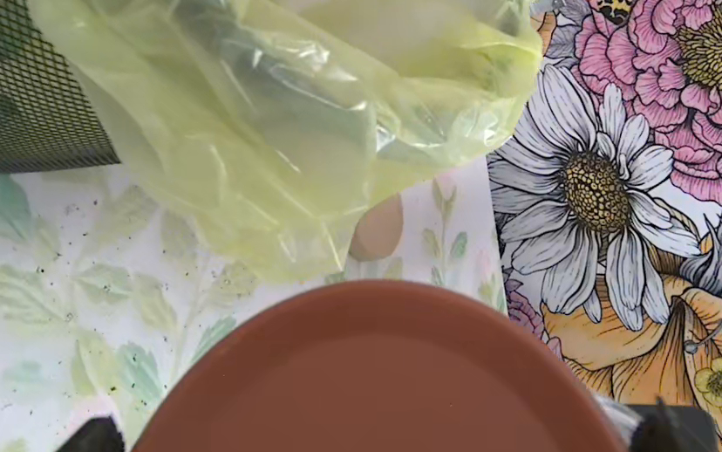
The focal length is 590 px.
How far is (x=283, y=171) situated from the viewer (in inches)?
5.69

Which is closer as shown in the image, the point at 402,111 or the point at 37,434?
the point at 402,111

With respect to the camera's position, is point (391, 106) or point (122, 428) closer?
point (391, 106)

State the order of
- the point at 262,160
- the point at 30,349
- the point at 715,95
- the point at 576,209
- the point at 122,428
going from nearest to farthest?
the point at 262,160, the point at 30,349, the point at 122,428, the point at 715,95, the point at 576,209

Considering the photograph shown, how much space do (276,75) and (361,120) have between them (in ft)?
0.079

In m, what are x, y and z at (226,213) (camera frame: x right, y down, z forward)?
(-0.033, -0.004, 0.146)

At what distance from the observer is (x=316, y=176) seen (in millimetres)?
148

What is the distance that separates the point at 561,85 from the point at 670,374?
14.65 inches

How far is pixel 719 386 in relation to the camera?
734mm

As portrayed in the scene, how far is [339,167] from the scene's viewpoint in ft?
0.489

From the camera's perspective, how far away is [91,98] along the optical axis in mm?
130

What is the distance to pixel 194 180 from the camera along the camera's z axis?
0.462 feet

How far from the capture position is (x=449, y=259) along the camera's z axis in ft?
2.324

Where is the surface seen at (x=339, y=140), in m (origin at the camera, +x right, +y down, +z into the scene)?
(-0.005, -0.020, 0.141)

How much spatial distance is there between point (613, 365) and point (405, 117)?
2.475 ft

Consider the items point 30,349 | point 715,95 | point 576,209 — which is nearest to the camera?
point 30,349

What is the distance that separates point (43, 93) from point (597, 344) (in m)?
0.765

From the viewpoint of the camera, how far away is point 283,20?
0.400 feet

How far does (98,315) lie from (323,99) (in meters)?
0.296

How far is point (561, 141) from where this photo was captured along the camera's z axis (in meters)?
0.792

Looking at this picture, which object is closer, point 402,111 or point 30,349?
point 402,111

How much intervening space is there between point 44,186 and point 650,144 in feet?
2.210

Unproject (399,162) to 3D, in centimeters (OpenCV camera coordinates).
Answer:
(1.1, -1.7, 15.9)
